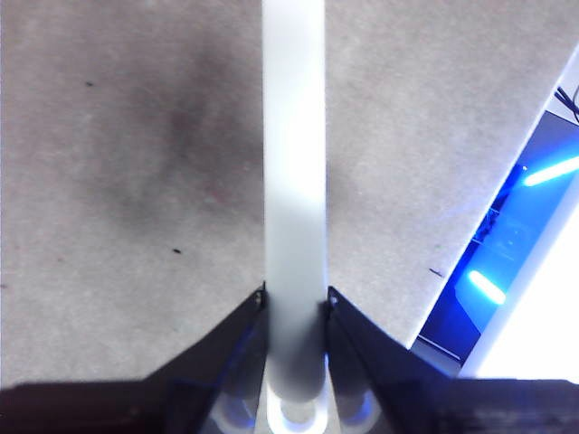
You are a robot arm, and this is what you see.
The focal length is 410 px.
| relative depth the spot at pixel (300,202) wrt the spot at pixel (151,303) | -0.15 m |
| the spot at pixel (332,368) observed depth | 0.11 m |
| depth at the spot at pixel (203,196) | 0.25 m |
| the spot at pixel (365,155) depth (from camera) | 0.24 m |
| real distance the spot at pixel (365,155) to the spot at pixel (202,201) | 0.10 m |
